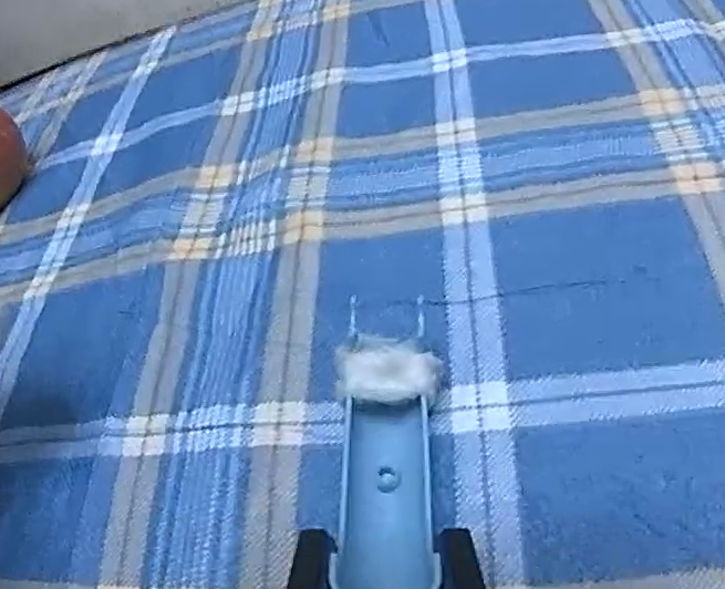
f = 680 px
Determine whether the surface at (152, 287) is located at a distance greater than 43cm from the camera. nope
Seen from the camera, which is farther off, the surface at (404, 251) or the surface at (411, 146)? the surface at (411, 146)
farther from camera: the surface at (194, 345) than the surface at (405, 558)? yep
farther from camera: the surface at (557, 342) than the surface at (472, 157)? nope
